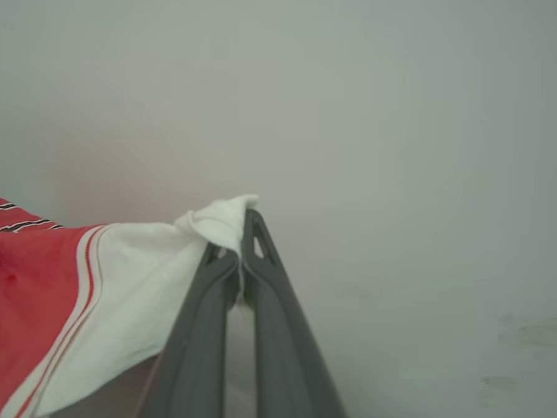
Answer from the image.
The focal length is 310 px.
<question>What is the depth value of the point at (556,217) in meters?</question>
<answer>The point at (556,217) is at a depth of 0.339 m.</answer>
<question>Camera-to-point at (50,78) range in meters?</question>
<answer>In camera coordinates, the point at (50,78) has a depth of 0.353 m.</answer>
<question>What depth does the camera see the point at (173,66) at in meters?</question>
<answer>The z-distance from the camera to the point at (173,66) is 0.327 m.</answer>
